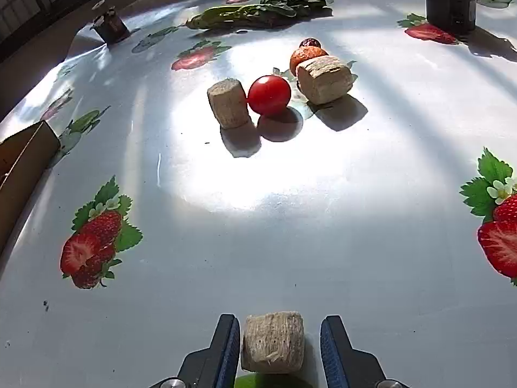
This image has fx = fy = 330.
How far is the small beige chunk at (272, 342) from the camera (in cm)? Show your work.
Real size ≈ 2.2 cm
Endpoints: (272, 313), (272, 373)
Size in pixels = 373 - 313 = 60 px
Distance from the camera = focal length × real size / size in pixels = 330 × 2.2 / 60 = 12.1 cm
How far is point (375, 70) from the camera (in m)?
0.242
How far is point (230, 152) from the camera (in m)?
0.218
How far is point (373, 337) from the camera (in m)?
0.131
